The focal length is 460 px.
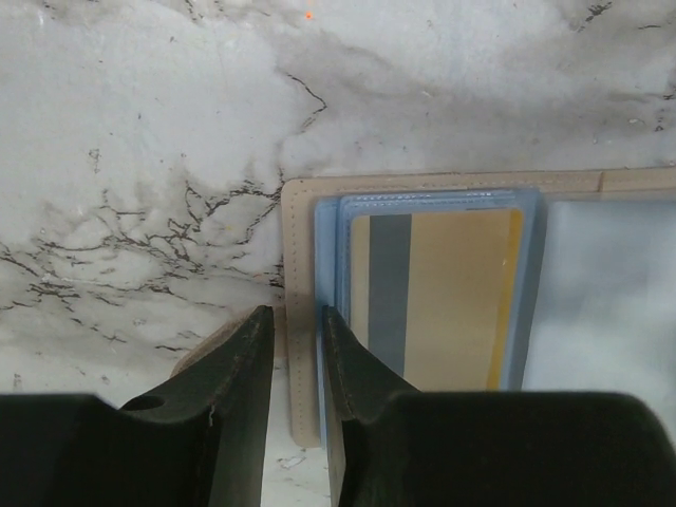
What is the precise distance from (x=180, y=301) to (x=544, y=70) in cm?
13.5

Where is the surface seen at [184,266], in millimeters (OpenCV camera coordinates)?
(-50, 4, 146)

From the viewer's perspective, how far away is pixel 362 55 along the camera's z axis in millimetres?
131

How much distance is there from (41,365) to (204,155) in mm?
94

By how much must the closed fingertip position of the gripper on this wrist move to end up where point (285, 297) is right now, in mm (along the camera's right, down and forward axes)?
(-4, -6, 6)

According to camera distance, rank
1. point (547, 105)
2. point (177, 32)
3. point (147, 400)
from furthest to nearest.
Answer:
point (547, 105) → point (177, 32) → point (147, 400)

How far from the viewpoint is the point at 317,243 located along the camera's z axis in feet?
0.487

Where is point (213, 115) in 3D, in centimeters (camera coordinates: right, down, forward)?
(-3.6, -4.0, 13.1)

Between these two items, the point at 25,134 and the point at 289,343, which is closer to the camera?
the point at 25,134

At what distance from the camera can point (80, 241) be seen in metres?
0.138

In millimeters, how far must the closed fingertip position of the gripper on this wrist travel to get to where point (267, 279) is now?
16

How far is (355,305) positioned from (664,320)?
11.9cm

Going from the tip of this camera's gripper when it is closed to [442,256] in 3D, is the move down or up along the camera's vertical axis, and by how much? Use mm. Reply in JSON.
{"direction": "up", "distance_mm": 20}

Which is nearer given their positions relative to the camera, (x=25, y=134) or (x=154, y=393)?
(x=154, y=393)

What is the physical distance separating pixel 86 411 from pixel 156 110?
0.112 meters

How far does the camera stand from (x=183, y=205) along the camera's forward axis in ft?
0.455

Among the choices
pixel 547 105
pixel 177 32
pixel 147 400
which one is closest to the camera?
pixel 147 400

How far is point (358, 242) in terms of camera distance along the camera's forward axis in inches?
5.90

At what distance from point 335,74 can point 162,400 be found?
0.328ft

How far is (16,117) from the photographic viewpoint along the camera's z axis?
12.4cm

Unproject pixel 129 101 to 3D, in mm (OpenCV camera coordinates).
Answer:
(-59, -43, 127)

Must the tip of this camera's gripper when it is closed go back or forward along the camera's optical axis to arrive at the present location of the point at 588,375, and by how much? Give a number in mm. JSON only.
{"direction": "forward", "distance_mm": 30}

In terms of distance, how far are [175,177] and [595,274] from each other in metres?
0.146

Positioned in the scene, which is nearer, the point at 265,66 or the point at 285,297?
the point at 265,66

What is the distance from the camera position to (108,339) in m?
0.151

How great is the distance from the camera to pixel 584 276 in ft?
0.542

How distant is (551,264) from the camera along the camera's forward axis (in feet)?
0.532
